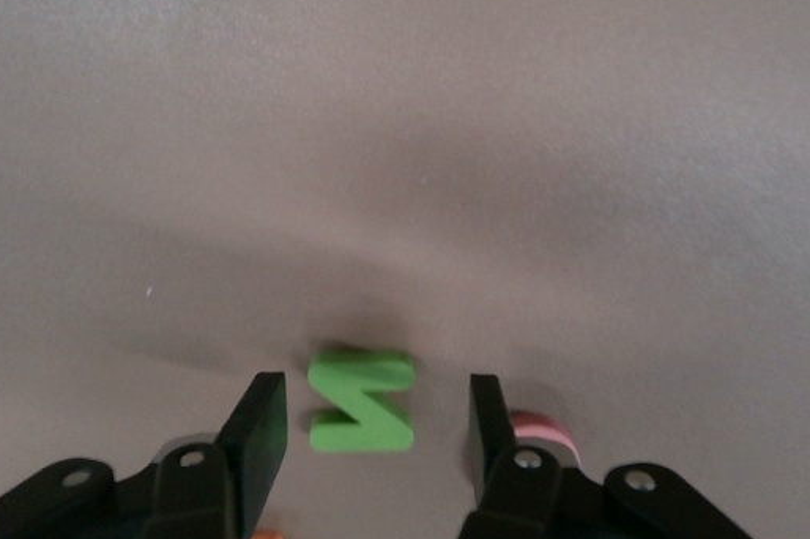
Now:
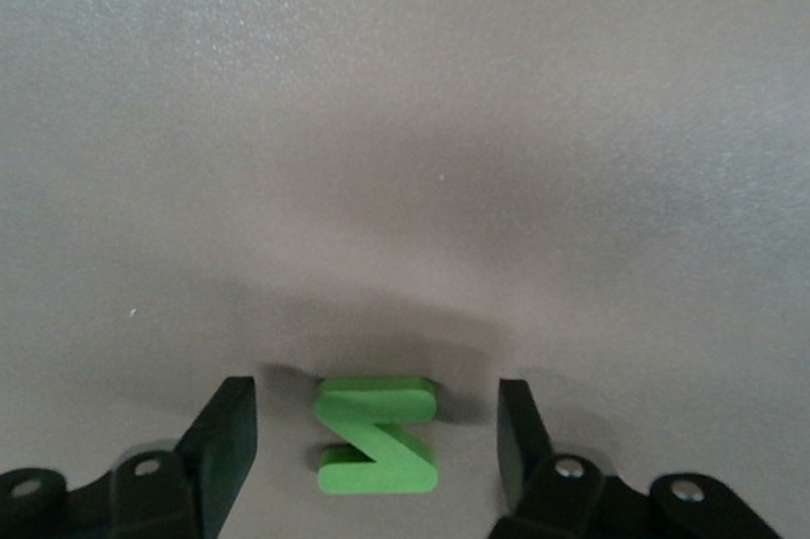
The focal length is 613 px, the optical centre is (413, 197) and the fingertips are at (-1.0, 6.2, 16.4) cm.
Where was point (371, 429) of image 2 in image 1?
[358, 396]
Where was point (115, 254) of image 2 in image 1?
[135, 240]
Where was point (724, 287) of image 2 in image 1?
[659, 279]
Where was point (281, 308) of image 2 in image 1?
[281, 290]
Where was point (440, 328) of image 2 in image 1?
[419, 309]
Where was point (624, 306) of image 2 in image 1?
[576, 293]
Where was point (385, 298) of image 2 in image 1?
[372, 283]
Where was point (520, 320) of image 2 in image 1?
[487, 304]
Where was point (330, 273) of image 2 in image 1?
[325, 260]
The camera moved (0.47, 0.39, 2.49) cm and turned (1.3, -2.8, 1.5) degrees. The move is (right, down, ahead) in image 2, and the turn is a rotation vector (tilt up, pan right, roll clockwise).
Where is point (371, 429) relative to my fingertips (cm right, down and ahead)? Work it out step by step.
In image 1: (358, 396)
Lens distortion: small
Without the rotation = (358, 396) rotated by (-1.3, 2.8, -1.5) degrees = (393, 412)
Parallax in x = 393 - 371 = 22 px
Pixels from centre = 393 - 413 = -20 px
Depth = (focal length * move right - pixels from centre * move ahead) / parallax = (613 * 0.47 - (-20) * 2.49) / 22 = (288.11 - (-49.8)) / 22 = 337.91 / 22 = 15.4 cm
Right of the camera = (x - centre x) * depth / focal length = (371 - 413) * 15.4 / 613 = -1.1 cm
Down from the camera = (y - centre y) * depth / focal length = (429 - 197) * 15.4 / 613 = 5.8 cm
From the fingertips = (right, down, depth) - fingertips = (-1.1, 5.8, 15.4) - (-1.0, 6.2, 16.4) = (-0.1, -0.4, -1.0) cm
Would closing now pinch that exact spot? yes
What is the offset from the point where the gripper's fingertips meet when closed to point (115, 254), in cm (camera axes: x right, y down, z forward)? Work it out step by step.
In image 1: (135, 240)
Lens distortion: small
Without the rotation = (135, 240) rotated by (-1.3, 2.8, -1.5) degrees = (171, 260)
Parallax in x = 171 - 115 = 56 px
Pixels from centre = 171 - 413 = -242 px
Depth = (focal length * move right - pixels from centre * move ahead) / parallax = (613 * 0.47 - (-242) * 2.49) / 56 = (288.11 - (-602.58)) / 56 = 890.69 / 56 = 15.9 cm
Right of the camera = (x - centre x) * depth / focal length = (115 - 413) * 15.9 / 613 = -7.7 cm
Down from the camera = (y - centre y) * depth / focal length = (254 - 197) * 15.9 / 613 = 1.5 cm
From the fingertips = (right, down, depth) - fingertips = (-7.7, 1.5, 15.9) - (-1.0, 6.2, 16.4) = (-6.7, -4.7, -0.5) cm
Would closing now pinch that exact spot? no
